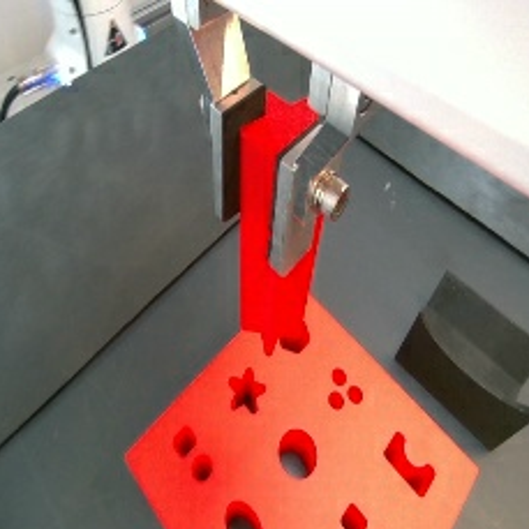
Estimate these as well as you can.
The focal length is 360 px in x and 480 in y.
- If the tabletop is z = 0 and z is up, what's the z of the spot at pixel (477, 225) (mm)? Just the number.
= 0
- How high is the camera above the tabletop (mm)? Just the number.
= 385
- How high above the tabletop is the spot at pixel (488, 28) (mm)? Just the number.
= 355
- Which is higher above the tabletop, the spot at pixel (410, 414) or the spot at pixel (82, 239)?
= spot at pixel (82, 239)
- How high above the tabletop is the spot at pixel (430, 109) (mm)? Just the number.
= 345
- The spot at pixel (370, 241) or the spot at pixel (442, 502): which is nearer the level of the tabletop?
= spot at pixel (370, 241)
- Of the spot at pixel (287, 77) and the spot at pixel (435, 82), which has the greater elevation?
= spot at pixel (435, 82)
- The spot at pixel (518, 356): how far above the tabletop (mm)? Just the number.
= 22
